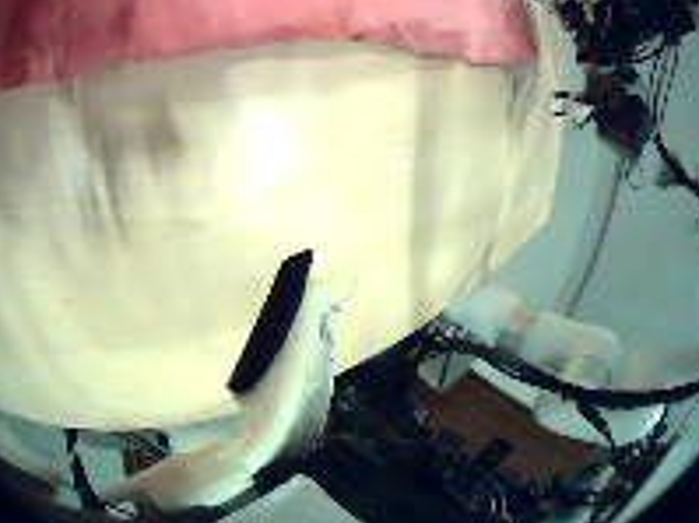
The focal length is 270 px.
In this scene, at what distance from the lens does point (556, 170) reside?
54.3 cm

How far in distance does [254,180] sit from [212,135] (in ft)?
0.13

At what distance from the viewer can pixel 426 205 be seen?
26.8 centimetres

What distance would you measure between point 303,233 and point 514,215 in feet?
1.35

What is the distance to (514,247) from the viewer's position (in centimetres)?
51.5

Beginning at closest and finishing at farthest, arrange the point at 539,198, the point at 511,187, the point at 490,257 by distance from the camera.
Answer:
the point at 511,187, the point at 490,257, the point at 539,198

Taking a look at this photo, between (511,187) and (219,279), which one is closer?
(219,279)

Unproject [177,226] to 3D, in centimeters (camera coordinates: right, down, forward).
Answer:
(-10.4, -1.3, 14.7)

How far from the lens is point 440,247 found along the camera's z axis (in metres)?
0.32

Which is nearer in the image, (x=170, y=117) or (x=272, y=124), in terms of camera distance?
(x=170, y=117)

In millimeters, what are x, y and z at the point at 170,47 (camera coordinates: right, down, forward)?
(-79, -81, 71)

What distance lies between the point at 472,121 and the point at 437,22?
0.13 metres

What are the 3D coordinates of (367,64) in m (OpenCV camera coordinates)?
(0.015, -0.135, 0.152)

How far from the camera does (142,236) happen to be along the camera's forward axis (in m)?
0.14

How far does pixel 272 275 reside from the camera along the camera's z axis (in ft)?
0.67

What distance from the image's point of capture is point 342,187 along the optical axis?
198 millimetres

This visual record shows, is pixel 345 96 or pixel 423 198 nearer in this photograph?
pixel 345 96

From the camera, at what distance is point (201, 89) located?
0.11 m

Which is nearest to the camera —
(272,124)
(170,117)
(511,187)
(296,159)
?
(170,117)

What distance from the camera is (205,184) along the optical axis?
142 millimetres

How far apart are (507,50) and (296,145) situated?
0.29 metres

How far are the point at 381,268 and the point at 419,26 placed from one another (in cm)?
22.0

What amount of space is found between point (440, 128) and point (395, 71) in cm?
8.2
